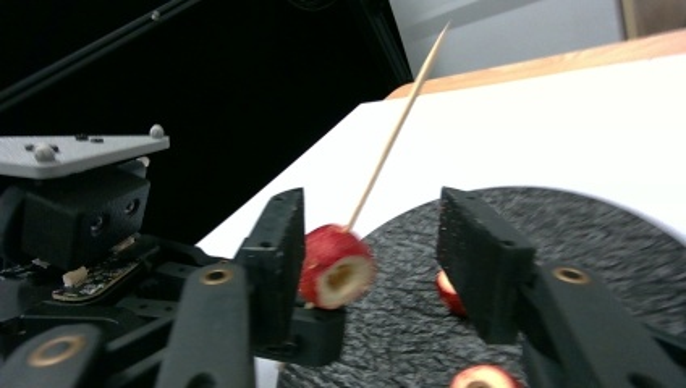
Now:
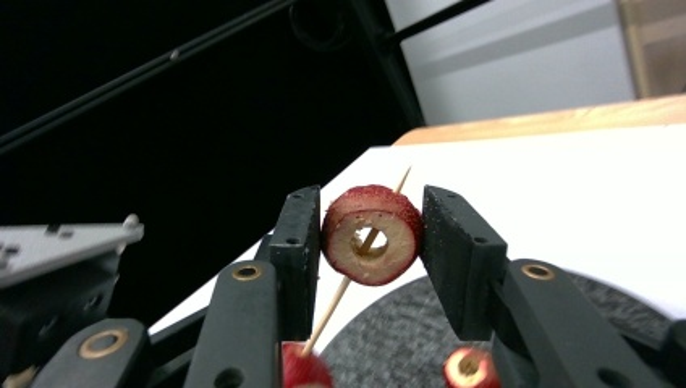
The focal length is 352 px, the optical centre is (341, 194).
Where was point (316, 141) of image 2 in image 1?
[305, 104]
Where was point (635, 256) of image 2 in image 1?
[616, 176]
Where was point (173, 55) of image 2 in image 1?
[154, 16]
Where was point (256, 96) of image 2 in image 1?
[242, 58]
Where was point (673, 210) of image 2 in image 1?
[653, 135]
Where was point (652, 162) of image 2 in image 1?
[637, 94]
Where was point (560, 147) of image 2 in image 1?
[550, 88]
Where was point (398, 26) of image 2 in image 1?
out of view
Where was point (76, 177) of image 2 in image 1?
hidden
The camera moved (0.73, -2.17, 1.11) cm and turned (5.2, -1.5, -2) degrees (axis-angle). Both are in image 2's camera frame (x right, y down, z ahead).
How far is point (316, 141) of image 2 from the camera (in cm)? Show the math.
Same point in image 1: (305, 104)
Lens distortion: small
Without the rotation = (305, 104) rotated by (-5.2, 1.5, 2) degrees = (317, 136)
Shift in y = 136 - 141 = -5 px, too small to triangulate
Estimated depth ~ 152.3 cm
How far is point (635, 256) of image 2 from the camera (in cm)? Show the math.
Same point in image 1: (616, 176)
Lens distortion: small
Without the rotation = (616, 176) rotated by (-5.2, 1.5, 2) degrees = (631, 218)
Shift in y = 218 - 256 = -38 px
Pixels from centre = 218 - 194 = 24 px
Depth = (focal length * move down - pixels from centre * move ahead) / shift = (352 * (-2.17) - 24 * 1.11) / (-38) = (-763.84 - 26.64) / (-38) = -790.48 / (-38) = 20.8 cm
